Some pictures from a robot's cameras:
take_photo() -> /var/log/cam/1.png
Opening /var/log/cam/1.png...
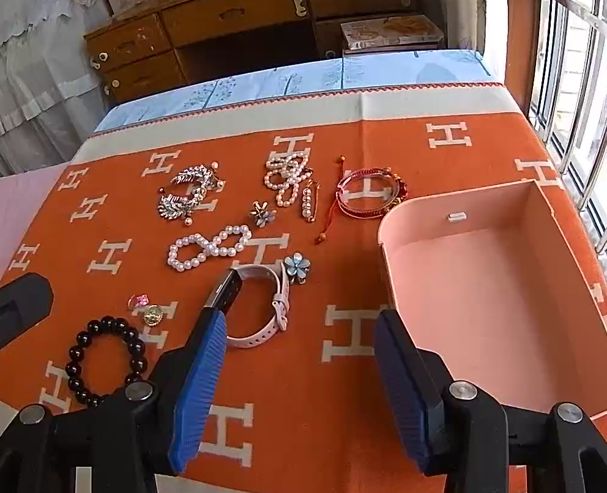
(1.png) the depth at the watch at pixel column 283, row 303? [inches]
11 inches
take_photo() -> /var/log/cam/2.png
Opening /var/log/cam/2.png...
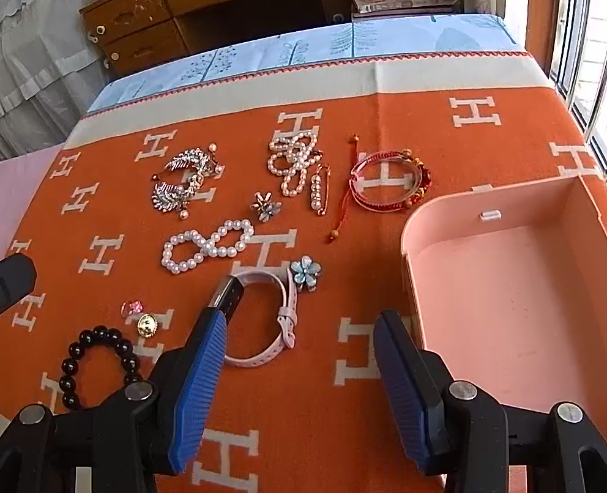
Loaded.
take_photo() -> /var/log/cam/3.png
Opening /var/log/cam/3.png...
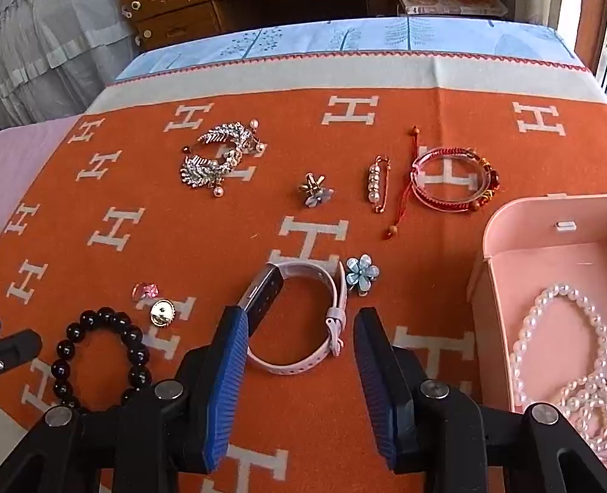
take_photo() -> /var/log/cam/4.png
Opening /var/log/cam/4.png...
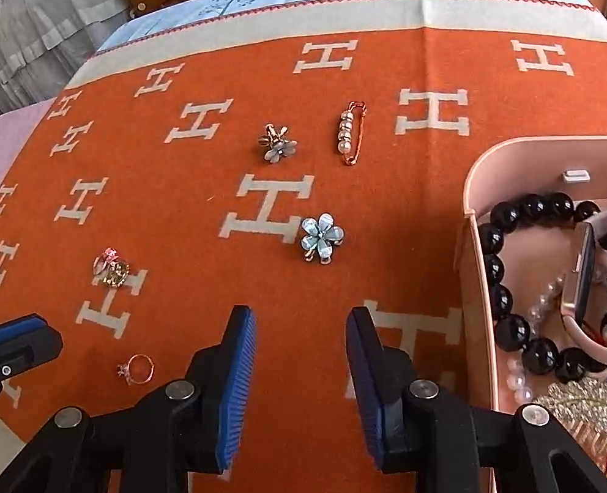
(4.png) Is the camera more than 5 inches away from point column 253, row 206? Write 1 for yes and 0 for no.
1
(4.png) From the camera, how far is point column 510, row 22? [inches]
10 inches
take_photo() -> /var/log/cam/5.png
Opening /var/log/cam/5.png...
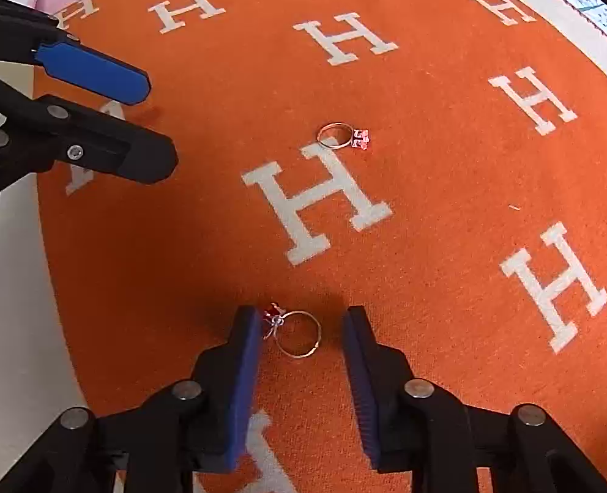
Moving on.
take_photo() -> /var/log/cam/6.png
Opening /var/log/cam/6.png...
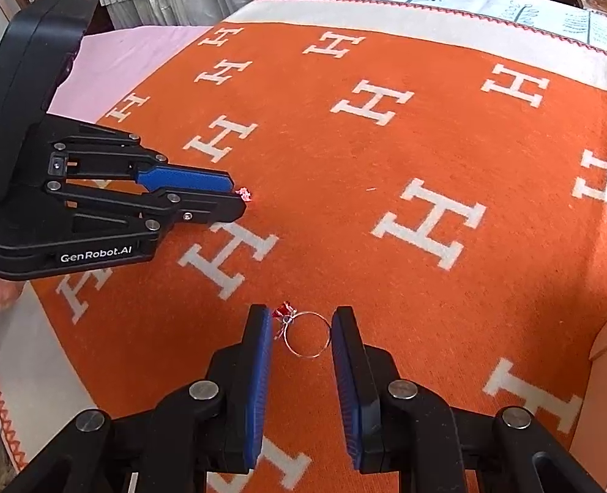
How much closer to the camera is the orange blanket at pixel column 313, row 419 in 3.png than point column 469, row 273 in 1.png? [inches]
3 inches
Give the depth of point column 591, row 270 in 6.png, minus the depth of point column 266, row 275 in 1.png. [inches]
-6 inches
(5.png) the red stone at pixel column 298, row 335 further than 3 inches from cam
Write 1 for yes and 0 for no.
1
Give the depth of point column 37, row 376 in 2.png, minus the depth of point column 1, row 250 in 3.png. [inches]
-2 inches
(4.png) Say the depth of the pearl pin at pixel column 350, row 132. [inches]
9 inches
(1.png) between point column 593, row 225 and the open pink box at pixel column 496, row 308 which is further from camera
point column 593, row 225
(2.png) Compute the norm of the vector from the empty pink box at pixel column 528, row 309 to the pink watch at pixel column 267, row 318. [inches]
7 inches
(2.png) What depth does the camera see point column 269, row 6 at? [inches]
40 inches
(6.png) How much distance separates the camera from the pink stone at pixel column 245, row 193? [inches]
9 inches
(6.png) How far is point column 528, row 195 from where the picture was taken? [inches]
7 inches
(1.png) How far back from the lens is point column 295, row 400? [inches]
9 inches
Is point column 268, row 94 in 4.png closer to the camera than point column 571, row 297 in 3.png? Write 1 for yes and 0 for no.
0
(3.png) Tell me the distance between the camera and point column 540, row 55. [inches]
13 inches
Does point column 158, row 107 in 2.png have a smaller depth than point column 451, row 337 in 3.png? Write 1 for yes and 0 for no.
0
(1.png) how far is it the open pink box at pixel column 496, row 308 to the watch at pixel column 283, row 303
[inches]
6 inches
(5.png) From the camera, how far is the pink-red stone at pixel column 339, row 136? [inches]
6 inches
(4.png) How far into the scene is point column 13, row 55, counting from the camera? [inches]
44 inches
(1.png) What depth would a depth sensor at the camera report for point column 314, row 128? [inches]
17 inches
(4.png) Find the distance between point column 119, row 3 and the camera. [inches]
42 inches
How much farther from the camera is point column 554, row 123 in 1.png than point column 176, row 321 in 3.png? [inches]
20 inches
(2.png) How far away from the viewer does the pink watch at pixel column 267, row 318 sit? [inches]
10 inches
